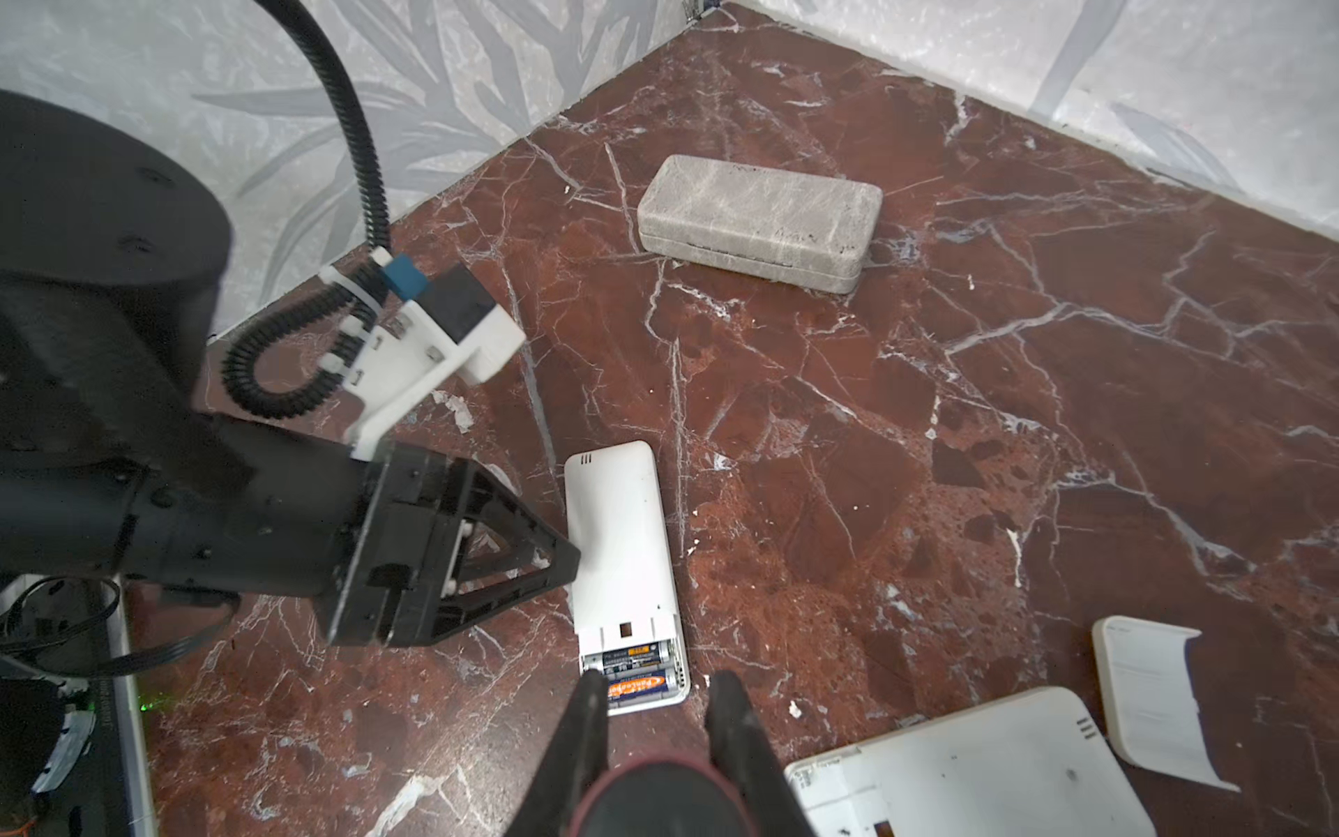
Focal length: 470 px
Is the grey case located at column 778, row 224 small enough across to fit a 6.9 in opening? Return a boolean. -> True
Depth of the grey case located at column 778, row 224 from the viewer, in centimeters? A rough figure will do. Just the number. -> 31
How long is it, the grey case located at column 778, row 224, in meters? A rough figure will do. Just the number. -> 0.16
